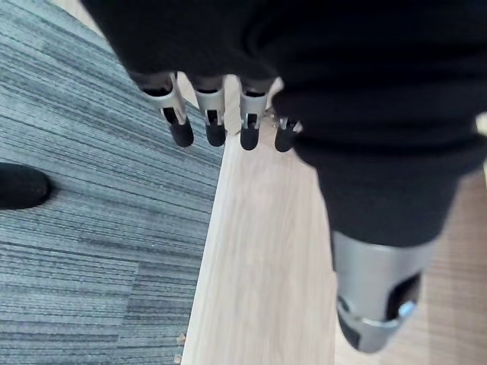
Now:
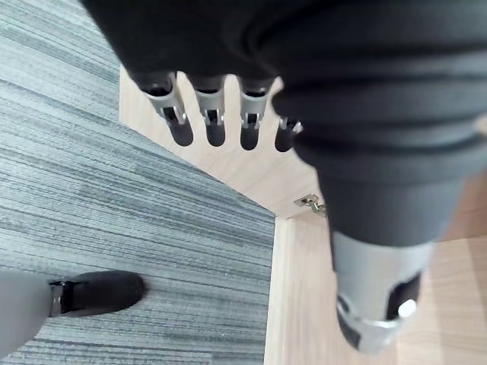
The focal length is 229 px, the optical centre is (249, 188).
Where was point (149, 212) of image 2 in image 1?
[60, 102]
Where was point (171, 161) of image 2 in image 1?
[93, 46]
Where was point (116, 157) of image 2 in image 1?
[17, 28]
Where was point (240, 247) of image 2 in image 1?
[180, 161]
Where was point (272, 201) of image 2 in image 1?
hidden
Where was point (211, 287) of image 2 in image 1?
[141, 197]
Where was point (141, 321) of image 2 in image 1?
[48, 221]
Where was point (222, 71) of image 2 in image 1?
on the gripper
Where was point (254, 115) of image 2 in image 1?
on the gripper
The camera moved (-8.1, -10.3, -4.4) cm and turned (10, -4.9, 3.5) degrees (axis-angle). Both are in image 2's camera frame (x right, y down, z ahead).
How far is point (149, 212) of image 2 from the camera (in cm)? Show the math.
Match in image 1: (60, 102)
Lens distortion: small
Corrected for the turn = (60, 102) rotated by (-10, 4.9, -3.5) degrees = (95, 159)
Disparity in x = 95 - 149 = -54 px
Pixels from centre = 95 - 249 = -154 px
Depth = (focal length × move right - pixels from centre × move ahead) / disparity = (229 × (-8.1) - (-154) × (-4.4)) / (-54) = (-1854.9 - 677.6) / (-54) = -2532.5 / (-54) = 46.9 cm
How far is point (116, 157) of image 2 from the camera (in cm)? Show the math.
Match in image 1: (17, 28)
Lens distortion: too large to triangulate
Estimated depth ≈ 47.9 cm
